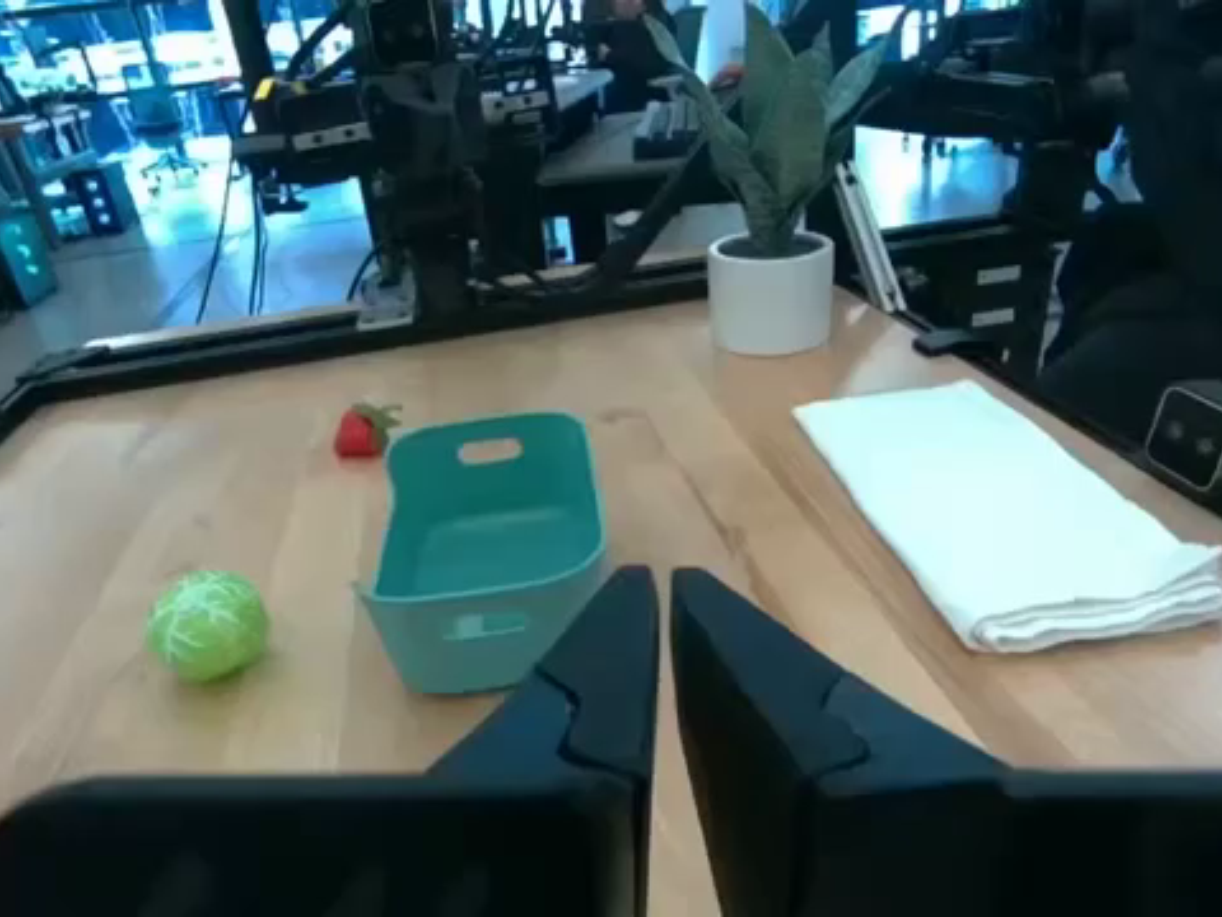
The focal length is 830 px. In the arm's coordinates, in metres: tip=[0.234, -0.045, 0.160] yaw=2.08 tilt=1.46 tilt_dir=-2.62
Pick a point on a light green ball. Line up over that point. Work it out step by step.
Light green ball: at (210, 620)
Going straight down, the gripper lands: below the image
Offset right in the image ≈ -0.192 m
Offset up in the image ≈ 0.200 m
Image right, in the arm's axes = (cos(yaw), sin(yaw)) = (cos(2.08), sin(2.08)) = (-0.487, 0.873)
Image up, in the arm's axes = (-sin(yaw), cos(yaw)) = (-0.873, -0.487)
Move = offset right × image right + offset up × image up = -0.192 × (-0.487, 0.873) + 0.200 × (-0.873, -0.487) = (-0.081, -0.265) m
New position = tip + move = (0.234, -0.045) + (-0.081, -0.265) = (0.153, -0.310) m
Distance to move = √((-0.081)² + (-0.265)²) = 0.277 m
Lined up to begin with (within 0.02 m)? 0.277 ≥ 0.02, so no
